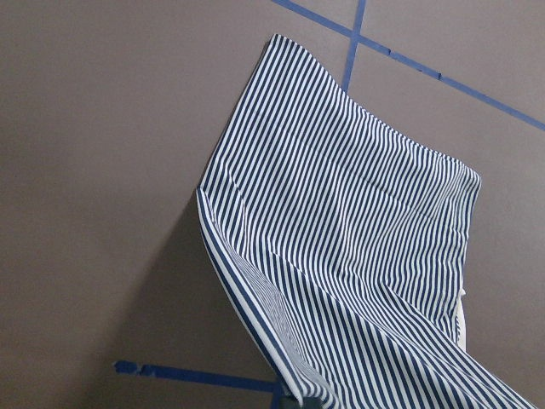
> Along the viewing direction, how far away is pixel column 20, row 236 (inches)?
Close to 13.1 in.
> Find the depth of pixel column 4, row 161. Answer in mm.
Close to 332 mm.
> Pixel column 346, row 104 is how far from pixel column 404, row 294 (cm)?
roughly 22.2 cm
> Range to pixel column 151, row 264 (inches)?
Approximately 14.4 in.
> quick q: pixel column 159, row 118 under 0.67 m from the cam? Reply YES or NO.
YES.
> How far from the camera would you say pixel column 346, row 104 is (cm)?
About 44.4 cm from the camera.
